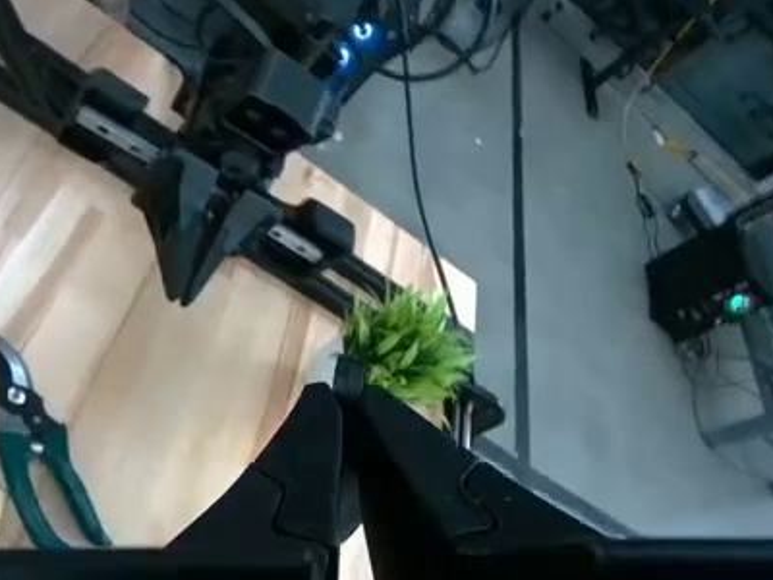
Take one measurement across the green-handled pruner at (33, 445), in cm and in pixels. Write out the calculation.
Real size ≈ 4.4 cm
Edge pixels: (1, 459), (65, 433)
Size in pixels = √((65 − 1)² + (459 − 433)²) = 69 px
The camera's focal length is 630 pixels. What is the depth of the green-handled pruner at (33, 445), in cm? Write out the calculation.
Depth = focal length × real size ÷ size in pixels = 630 × 4.4 ÷ 69 = 40.2 cm
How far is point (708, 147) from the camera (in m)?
4.51
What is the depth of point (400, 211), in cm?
231.8
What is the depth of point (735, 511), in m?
2.78
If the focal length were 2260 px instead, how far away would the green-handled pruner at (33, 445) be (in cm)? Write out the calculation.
Depth = focal length × real size ÷ size in pixels = 2260 × 4.4 ÷ 69 = 144.1 cm
